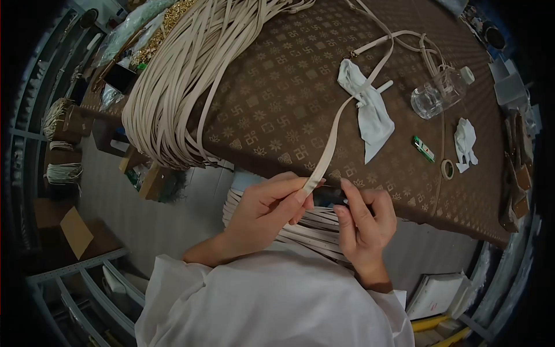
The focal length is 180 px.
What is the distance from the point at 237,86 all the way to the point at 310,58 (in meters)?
0.170

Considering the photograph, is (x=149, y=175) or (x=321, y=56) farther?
(x=149, y=175)

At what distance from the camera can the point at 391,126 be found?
28.3cm

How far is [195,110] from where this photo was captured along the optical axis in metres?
0.334

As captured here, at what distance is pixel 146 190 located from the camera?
957 mm

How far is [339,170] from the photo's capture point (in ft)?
0.995

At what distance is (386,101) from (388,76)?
72 millimetres

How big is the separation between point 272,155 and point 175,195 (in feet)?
3.532

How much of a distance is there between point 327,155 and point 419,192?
0.899ft

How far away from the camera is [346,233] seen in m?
0.182

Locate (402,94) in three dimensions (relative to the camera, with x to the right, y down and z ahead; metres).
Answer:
(0.286, -0.182, 0.299)

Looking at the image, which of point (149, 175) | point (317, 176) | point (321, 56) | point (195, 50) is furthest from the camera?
point (149, 175)

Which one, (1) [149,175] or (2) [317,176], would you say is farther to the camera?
(1) [149,175]

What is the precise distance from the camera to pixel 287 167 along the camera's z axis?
315mm

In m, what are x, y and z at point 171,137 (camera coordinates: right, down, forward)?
(-0.225, -0.079, 0.325)

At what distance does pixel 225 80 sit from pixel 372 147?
32.8cm

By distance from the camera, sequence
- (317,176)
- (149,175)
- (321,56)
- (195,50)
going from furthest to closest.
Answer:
(149,175) > (321,56) > (195,50) > (317,176)

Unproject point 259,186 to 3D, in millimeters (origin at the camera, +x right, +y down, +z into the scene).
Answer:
(-18, 13, 183)

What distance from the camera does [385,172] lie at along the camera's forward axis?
294mm

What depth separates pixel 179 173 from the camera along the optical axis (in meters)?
1.059

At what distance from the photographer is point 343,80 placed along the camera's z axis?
30.1cm

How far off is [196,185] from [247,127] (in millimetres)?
904

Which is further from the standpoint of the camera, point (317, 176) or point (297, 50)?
point (297, 50)
